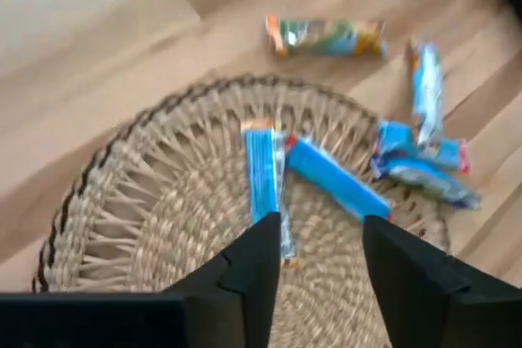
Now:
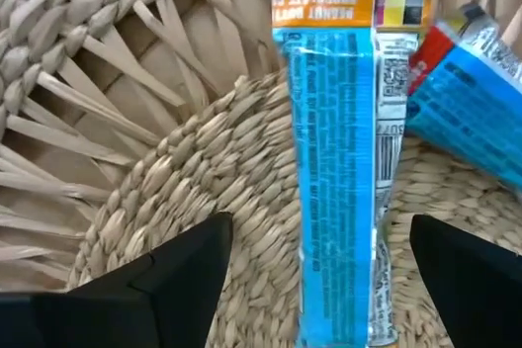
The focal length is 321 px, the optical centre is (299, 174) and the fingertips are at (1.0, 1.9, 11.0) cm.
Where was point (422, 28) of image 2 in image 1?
[288, 134]
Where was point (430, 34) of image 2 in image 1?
[291, 135]
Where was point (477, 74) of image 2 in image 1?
[307, 149]
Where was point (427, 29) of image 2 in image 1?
[290, 134]
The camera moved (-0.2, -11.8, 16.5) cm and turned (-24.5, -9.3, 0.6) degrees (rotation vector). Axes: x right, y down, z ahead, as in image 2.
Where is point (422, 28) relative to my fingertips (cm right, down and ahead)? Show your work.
Same point in image 1: (288, 134)
Lens distortion: small
Without the rotation = (288, 134) rotated by (24.5, 9.3, -0.6) degrees = (342, -25)
Disparity in x = 342 - 422 = -80 px
Pixels from centre = 342 - 299 = 43 px
Depth = (focal length * move right - pixels from centre * move ahead) / disparity = (321 * (-0.2) - 43 * 16.5) / (-80) = (-64.2 - 709.5) / (-80) = -773.7 / (-80) = 9.7 cm
Right of the camera = (x - centre x) * depth / focal length = (422 - 299) * 9.7 / 321 = 3.7 cm
Down from the camera = (y - centre y) * depth / focal length = (28 - 174) * 9.7 / 321 = -4.4 cm
Offset = (right, down, depth) - fingertips = (3.7, -4.4, 9.7) - (1.0, 1.9, 11.0) = (2.7, -6.3, -1.3) cm
Is that point where the fingertips would close? no
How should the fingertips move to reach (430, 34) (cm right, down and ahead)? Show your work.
Same point in image 1: (291, 135)
Lens distortion: small
Without the rotation = (291, 135) rotated by (24.5, 9.3, -0.6) degrees = (346, -24)
Disparity in x = 346 - 430 = -84 px
Pixels from centre = 346 - 299 = 47 px
Depth = (focal length * move right - pixels from centre * move ahead) / disparity = (321 * (-0.2) - 47 * 16.5) / (-84) = (-64.2 - 775.5) / (-84) = -839.7 / (-84) = 10.0 cm
Right of the camera = (x - centre x) * depth / focal length = (430 - 299) * 10.0 / 321 = 4.1 cm
Down from the camera = (y - centre y) * depth / focal length = (34 - 174) * 10.0 / 321 = -4.4 cm
Offset = (right, down, depth) - fingertips = (4.1, -4.4, 10.0) - (1.0, 1.9, 11.0) = (3.1, -6.3, -1.0) cm
Is that point where the fingertips would close? no
